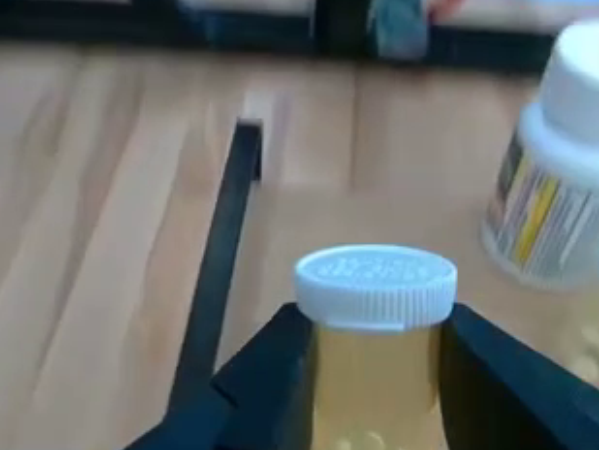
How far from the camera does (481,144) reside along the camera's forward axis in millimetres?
533

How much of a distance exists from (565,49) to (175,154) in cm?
36.7

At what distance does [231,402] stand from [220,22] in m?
0.584

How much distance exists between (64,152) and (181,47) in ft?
0.535

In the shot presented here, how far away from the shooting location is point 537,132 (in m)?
0.211

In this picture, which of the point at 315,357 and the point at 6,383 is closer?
the point at 315,357

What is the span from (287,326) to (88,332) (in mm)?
337

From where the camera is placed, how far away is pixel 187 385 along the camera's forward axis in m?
0.180

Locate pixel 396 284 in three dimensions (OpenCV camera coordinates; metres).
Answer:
(0.015, 0.009, 0.094)

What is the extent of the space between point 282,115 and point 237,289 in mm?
330

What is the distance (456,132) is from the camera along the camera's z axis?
0.543m

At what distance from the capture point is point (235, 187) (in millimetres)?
238

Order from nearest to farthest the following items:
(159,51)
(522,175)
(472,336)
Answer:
(472,336)
(522,175)
(159,51)

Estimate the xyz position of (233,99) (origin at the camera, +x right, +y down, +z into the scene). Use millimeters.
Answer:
(-58, -111, 567)

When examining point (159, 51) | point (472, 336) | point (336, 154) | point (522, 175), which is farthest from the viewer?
point (159, 51)

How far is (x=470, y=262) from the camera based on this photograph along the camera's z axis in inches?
10.09

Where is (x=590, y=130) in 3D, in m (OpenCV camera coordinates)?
(0.093, -0.030, 0.197)

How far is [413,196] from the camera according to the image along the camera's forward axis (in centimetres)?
28.1

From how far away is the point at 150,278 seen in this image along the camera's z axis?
0.429 meters

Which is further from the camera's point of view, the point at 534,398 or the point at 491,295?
the point at 491,295

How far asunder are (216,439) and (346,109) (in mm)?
516

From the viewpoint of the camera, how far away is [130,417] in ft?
1.184

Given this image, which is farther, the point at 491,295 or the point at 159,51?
the point at 159,51
